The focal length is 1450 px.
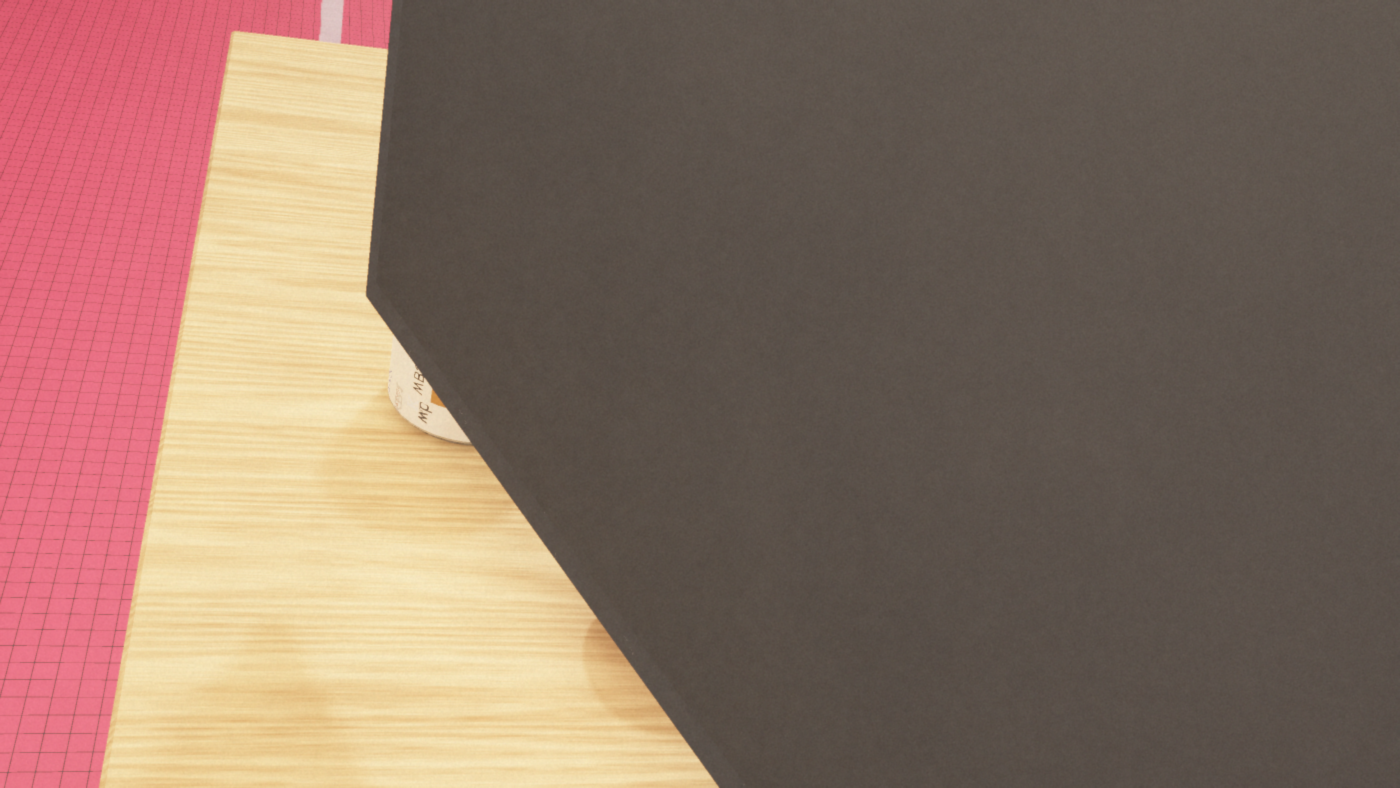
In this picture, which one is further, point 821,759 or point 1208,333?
point 821,759

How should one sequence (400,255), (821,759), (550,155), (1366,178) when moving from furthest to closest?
1. (400,255)
2. (550,155)
3. (821,759)
4. (1366,178)

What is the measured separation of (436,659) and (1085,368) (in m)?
0.34

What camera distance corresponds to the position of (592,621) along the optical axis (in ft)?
1.82

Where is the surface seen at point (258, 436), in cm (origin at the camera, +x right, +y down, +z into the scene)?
(-18.5, 1.8, 60.6)

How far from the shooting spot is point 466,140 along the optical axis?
0.43m

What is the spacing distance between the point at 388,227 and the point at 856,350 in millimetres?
247

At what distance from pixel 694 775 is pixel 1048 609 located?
10.57 inches

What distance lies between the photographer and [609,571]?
0.40 meters

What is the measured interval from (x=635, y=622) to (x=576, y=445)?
0.170ft

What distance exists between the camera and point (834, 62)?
11.26 inches

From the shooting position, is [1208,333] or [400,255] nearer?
[1208,333]

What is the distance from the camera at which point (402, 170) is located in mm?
476

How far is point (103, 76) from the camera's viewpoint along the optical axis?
275.1 centimetres

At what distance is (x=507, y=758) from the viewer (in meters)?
0.49

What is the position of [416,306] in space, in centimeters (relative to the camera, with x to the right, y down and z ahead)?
(-9.5, -2.9, 48.3)

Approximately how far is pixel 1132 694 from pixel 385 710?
1.038 ft

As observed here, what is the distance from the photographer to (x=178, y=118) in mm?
2673

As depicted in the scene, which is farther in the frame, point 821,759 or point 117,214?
point 117,214

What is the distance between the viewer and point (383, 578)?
552 mm

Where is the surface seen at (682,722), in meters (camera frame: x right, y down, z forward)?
(-0.005, 0.086, 0.378)

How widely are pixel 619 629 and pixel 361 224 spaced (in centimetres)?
43.1

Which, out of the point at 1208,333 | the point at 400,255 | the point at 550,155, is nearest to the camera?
the point at 1208,333
